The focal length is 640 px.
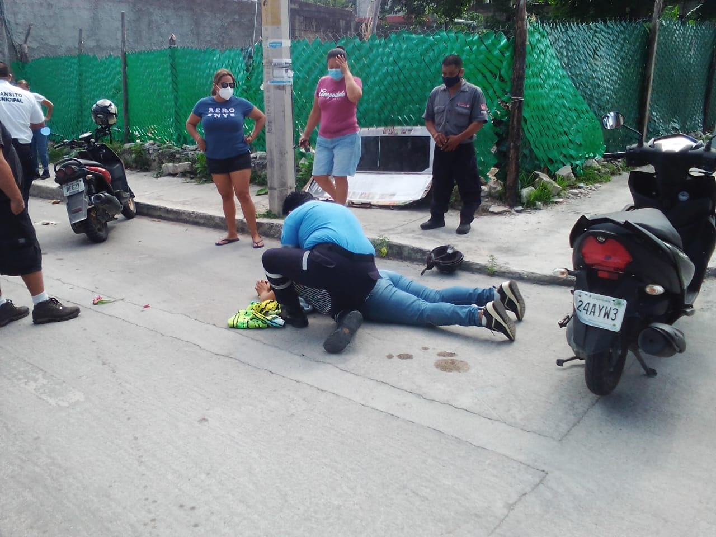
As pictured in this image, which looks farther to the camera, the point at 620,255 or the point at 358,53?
the point at 358,53

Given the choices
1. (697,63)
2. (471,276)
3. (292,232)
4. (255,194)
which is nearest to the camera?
(292,232)

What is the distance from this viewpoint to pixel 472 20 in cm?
2061

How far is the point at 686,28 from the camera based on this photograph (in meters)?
11.3

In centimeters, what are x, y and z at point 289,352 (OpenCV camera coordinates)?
(-45, 55, 419)

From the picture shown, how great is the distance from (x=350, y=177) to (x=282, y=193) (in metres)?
1.22

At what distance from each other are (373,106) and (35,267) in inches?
206

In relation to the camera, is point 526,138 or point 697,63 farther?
point 697,63

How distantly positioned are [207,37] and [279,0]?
44.0 feet

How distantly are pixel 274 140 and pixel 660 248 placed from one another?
5.22 meters

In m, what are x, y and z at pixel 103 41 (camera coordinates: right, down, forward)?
(-6.77, -6.04, 17.06)

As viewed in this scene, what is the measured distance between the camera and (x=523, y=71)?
23.2 ft

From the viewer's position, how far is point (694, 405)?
11.0 ft

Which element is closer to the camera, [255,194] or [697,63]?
[255,194]

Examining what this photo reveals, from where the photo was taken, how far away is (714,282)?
17.0 feet

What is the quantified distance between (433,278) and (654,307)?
2.55 meters

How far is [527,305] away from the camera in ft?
16.0

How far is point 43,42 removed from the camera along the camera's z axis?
16016 millimetres

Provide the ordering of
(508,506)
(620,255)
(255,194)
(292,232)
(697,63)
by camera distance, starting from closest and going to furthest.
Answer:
(508,506) → (620,255) → (292,232) → (255,194) → (697,63)

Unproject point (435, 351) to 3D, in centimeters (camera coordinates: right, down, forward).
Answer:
(50, 53, 412)

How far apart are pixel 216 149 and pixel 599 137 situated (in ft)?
18.4

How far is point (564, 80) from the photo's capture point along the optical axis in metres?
8.51

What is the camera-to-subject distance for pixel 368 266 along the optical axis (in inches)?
168
